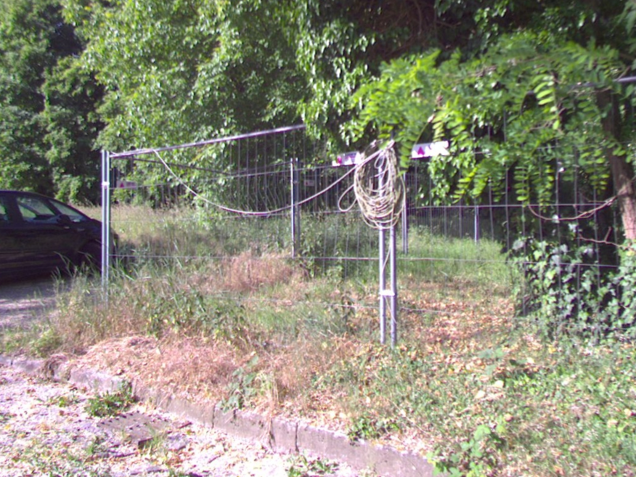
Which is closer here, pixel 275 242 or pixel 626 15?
pixel 626 15

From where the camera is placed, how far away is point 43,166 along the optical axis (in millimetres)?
29397

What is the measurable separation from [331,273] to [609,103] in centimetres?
670

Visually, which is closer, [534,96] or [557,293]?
[534,96]

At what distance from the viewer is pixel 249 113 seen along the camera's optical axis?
1701cm

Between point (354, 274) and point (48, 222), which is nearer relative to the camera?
point (354, 274)

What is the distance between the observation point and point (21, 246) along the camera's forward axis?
1017 centimetres

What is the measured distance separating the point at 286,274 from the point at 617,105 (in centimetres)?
703

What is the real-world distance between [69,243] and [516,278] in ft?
25.2

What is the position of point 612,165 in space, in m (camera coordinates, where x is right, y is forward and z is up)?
(1.18, 2.52, 0.29)

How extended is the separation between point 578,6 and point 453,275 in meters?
6.09

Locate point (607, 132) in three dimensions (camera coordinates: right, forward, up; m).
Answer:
(1.21, 2.62, 0.44)

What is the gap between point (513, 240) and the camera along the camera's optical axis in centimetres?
469

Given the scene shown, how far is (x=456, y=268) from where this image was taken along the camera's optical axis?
36.3 feet

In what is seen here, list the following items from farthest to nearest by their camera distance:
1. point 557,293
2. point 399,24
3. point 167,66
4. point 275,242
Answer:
point 167,66 → point 275,242 → point 557,293 → point 399,24

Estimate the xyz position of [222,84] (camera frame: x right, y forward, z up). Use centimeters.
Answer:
(-235, 1481, 369)

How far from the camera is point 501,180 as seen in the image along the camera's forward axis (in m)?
4.47

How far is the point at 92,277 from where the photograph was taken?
36.1ft

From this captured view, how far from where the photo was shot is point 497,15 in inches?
170

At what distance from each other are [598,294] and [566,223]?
171 inches

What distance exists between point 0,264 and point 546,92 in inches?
369

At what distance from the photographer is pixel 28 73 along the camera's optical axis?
3379 cm

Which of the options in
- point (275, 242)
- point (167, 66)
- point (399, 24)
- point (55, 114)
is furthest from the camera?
point (55, 114)
